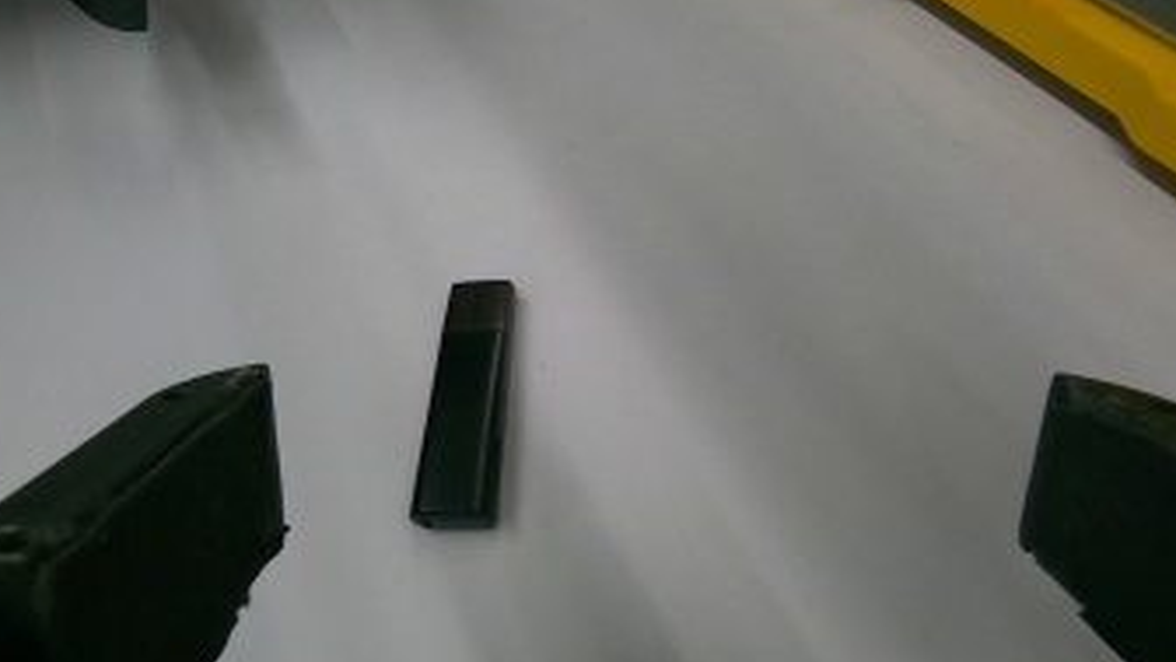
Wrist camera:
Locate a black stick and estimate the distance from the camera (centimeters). 467,404, 17 centimeters
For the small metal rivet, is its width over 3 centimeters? Can't see any small metal rivet
